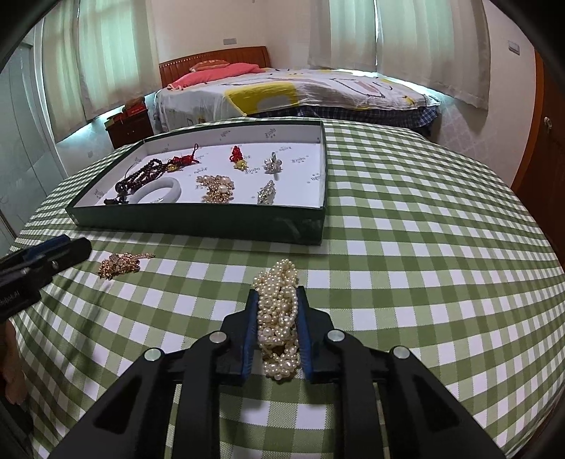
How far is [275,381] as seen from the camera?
96mm

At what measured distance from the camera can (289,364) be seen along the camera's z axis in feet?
0.321

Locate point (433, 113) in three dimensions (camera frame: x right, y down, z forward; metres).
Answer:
(0.971, -0.793, 0.875)

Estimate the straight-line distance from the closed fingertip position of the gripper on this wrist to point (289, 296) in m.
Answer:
0.013

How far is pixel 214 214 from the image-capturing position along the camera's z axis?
5.92 inches

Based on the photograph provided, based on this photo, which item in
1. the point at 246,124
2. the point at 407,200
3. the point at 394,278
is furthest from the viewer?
the point at 246,124

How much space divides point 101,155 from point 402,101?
2813 millimetres

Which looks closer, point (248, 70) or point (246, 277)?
point (246, 277)

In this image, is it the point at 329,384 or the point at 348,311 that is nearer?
the point at 329,384

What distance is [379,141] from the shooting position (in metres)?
0.304

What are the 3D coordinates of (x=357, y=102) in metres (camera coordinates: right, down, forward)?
(0.313, -0.537, 0.655)

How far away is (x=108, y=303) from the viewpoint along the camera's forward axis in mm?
131

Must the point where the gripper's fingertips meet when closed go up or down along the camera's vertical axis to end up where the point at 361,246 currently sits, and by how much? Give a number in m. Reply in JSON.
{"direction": "up", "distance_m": 0.034}

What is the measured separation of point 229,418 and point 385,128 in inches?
22.86

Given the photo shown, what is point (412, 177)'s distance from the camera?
22.4cm

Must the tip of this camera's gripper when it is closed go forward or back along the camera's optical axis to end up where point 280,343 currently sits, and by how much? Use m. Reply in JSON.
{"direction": "back", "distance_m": 0.028}

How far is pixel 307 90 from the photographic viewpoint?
545 mm

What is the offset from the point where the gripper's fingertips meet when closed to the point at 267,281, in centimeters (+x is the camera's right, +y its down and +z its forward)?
(-0.5, -1.3, 0.1)

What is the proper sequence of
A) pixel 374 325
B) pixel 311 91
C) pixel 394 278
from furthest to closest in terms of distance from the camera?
pixel 311 91, pixel 394 278, pixel 374 325

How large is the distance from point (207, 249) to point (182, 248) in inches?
0.93

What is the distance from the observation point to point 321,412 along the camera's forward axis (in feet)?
0.268

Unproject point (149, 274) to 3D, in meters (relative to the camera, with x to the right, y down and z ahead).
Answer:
(-0.100, 0.025, 0.150)

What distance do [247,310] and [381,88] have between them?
124.7 cm

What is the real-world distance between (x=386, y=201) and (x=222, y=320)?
0.180 meters

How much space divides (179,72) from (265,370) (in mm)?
2677

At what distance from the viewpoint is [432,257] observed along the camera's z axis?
14.1 cm

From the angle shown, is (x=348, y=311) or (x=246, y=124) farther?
(x=246, y=124)
